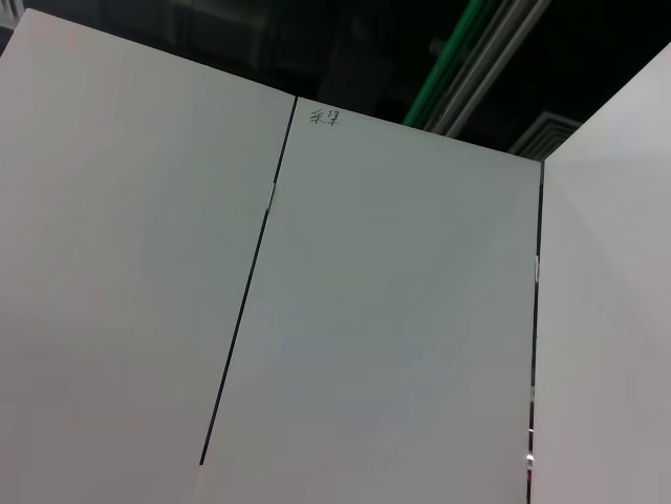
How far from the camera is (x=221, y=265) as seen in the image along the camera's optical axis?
30.74 inches

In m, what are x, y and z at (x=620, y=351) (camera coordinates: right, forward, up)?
(0.304, 0.703, -0.107)

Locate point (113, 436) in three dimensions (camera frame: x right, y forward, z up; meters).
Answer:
(-0.242, 0.678, -0.193)

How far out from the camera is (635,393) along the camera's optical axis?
26.06 inches

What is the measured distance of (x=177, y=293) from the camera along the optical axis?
2.467 feet

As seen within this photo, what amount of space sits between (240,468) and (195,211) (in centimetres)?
31.4

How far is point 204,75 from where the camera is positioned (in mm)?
891

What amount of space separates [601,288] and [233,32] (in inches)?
84.47

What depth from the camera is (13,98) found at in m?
0.796

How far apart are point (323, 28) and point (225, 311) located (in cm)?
198.5

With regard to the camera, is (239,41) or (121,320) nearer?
(121,320)

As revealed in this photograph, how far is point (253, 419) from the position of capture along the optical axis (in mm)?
720

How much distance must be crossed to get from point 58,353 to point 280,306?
25.1cm

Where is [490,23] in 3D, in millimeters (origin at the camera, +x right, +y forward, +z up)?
(517, 2244, 805)

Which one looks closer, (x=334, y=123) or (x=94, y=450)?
(x=94, y=450)

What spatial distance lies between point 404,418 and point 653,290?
1.030 ft

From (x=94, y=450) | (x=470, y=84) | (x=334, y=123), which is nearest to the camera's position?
(x=94, y=450)

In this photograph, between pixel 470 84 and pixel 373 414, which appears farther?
pixel 470 84

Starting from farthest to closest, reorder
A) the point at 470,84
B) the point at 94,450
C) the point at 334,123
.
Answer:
the point at 470,84, the point at 334,123, the point at 94,450

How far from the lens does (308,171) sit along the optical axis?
87.1cm

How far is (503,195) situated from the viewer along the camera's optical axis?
953 millimetres

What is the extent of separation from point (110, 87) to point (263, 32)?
182.8cm

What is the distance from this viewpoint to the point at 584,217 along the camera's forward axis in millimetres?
849
